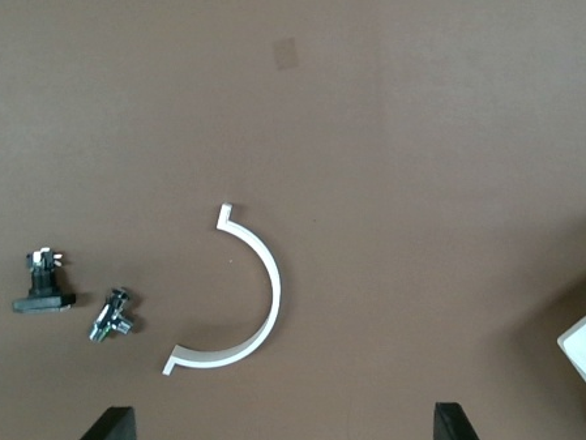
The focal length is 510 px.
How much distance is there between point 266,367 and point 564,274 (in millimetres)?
355

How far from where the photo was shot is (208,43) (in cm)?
52.9

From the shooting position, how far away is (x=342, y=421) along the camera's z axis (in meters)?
0.58

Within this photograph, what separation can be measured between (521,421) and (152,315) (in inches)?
17.55

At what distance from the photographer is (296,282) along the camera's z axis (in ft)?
1.84

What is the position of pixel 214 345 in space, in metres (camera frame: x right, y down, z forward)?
(-0.087, 0.140, 0.568)

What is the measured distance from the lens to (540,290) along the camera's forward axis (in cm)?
56.1

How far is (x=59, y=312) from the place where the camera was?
1.848 feet

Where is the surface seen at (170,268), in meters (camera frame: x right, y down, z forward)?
(-0.133, 0.053, 0.558)

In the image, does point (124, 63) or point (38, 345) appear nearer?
point (124, 63)

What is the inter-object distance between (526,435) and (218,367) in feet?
1.22

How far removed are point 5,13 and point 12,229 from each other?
22.0 centimetres

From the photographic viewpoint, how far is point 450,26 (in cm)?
52.6

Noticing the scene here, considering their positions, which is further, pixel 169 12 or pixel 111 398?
pixel 111 398

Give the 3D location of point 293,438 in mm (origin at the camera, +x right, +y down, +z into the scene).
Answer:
(0, 253, 582)

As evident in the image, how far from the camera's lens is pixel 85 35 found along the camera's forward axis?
1.733 ft

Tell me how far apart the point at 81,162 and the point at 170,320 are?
19.4 centimetres

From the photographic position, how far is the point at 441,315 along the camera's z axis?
22.21 inches

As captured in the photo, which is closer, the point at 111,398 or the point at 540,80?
the point at 540,80

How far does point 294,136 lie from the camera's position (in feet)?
1.77

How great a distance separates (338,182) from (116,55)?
0.27 meters
